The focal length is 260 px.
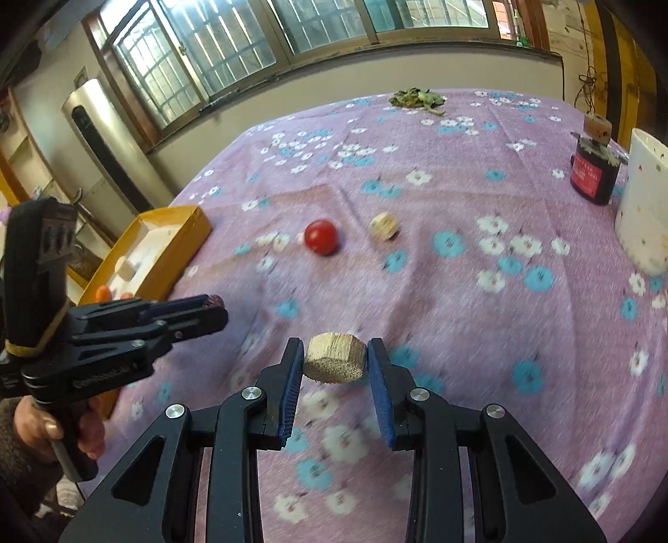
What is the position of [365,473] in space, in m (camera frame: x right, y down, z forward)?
(0.018, 0.106, 0.110)

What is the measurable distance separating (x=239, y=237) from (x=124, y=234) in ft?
0.984

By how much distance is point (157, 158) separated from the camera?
1544 millimetres

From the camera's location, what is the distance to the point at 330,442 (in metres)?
0.127

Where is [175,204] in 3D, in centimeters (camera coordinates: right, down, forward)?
(-34.1, -16.3, 46.9)

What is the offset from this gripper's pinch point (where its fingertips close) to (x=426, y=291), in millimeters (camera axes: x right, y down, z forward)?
(63, -28, 37)

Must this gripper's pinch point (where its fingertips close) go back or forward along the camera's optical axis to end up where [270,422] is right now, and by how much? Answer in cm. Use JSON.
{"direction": "back", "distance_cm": 6.0}

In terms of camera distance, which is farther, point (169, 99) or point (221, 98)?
point (169, 99)

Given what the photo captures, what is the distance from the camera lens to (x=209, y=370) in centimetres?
18.5

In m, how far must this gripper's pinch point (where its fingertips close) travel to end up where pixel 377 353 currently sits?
0.031

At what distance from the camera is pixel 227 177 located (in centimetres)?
43.7

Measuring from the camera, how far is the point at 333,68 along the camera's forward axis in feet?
2.976

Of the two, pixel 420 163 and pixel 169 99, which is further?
pixel 169 99

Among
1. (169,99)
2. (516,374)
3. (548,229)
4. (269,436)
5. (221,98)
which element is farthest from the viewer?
(169,99)

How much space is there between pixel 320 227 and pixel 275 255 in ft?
0.195

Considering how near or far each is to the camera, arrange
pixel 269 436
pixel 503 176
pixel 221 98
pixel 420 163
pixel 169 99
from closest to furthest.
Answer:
1. pixel 269 436
2. pixel 503 176
3. pixel 420 163
4. pixel 221 98
5. pixel 169 99

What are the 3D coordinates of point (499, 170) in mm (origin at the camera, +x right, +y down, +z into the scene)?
(182, -118, 218)

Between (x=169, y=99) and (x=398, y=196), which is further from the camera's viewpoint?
(x=169, y=99)

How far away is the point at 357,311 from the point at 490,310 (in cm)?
9.1

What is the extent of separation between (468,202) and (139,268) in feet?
1.529

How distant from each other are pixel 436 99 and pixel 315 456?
0.551 m

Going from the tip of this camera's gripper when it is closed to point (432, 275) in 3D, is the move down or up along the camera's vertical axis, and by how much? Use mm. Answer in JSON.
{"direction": "up", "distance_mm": 39}

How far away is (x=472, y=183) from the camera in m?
0.218

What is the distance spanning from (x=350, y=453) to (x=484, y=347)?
3.94 inches

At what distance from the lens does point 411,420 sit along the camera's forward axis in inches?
2.75

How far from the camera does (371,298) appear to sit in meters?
0.177

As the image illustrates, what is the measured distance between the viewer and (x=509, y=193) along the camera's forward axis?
0.637 feet
